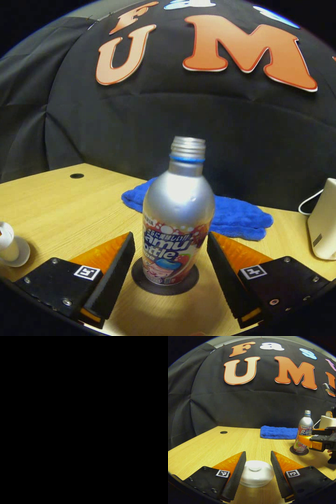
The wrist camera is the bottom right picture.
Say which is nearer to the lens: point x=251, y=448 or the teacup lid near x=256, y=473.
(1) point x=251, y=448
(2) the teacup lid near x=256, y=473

(2)

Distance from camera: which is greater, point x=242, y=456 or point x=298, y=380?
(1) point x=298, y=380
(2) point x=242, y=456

(1)

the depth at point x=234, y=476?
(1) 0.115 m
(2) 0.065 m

(2)

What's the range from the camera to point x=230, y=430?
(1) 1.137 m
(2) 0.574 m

(2)

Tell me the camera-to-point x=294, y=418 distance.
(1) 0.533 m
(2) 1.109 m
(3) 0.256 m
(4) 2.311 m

(1)

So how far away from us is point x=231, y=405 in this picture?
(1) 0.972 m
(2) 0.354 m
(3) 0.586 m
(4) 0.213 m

(3)

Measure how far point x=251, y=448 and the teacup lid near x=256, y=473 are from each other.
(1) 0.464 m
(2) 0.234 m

(2)

